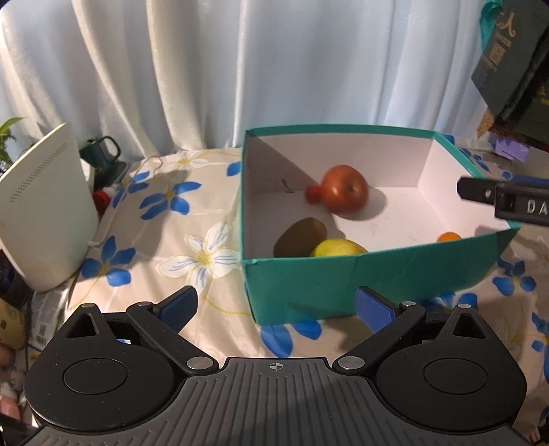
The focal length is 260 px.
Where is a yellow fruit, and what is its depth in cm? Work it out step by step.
Location: (332, 246)
Opposite edges: (315, 248), (360, 245)
Size in the image = √((360 − 315)² + (248 − 245)²) = 45 px
Actual size ≈ 4.5 cm
Depth = focal length × actual size / size in the image = 260 × 4.5 / 45 = 26.0 cm
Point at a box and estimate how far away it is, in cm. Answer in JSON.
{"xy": [412, 171], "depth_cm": 36.4}
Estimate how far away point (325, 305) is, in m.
0.216
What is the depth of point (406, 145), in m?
0.331
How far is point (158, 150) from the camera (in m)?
0.488
